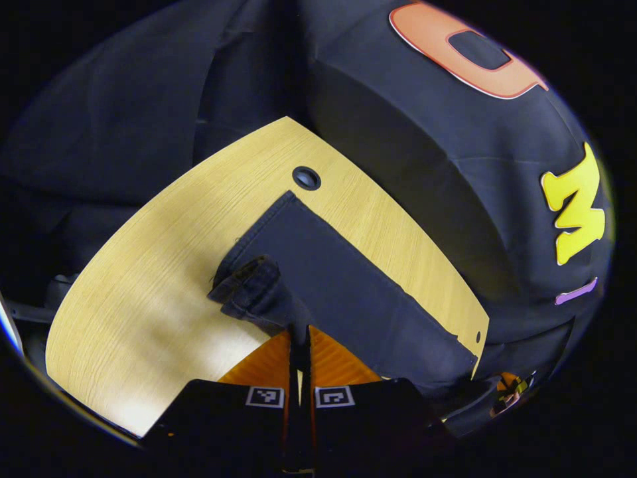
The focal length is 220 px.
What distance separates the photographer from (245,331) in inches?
7.90

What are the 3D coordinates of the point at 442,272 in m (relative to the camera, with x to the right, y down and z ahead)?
(0.333, 0.098, 0.490)

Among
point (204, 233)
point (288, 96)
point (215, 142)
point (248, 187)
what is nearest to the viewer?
point (204, 233)

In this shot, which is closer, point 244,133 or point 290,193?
point 290,193

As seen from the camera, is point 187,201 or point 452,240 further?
point 452,240

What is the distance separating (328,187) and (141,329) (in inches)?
14.15

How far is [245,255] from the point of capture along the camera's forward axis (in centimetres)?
23.1

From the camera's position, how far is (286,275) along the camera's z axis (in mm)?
251

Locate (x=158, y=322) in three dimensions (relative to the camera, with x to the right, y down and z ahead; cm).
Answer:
(-16.1, 9.6, 15.4)

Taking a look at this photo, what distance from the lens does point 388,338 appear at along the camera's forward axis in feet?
0.994

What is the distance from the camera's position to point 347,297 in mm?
289

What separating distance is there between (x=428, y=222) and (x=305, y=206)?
32.1 centimetres

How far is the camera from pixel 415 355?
0.324m

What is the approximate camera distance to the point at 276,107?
1.205ft

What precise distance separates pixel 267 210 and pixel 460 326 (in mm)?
647

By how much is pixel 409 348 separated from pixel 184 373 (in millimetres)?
365

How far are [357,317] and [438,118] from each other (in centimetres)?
38.0

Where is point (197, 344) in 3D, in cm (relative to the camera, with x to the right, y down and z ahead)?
(-12.4, 12.3, 16.8)

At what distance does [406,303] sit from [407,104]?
392mm

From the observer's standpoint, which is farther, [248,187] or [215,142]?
[215,142]

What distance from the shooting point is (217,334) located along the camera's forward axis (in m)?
0.183

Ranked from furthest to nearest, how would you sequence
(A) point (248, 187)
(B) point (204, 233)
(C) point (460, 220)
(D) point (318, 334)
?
(C) point (460, 220)
(A) point (248, 187)
(B) point (204, 233)
(D) point (318, 334)

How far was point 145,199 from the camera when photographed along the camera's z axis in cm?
51.0
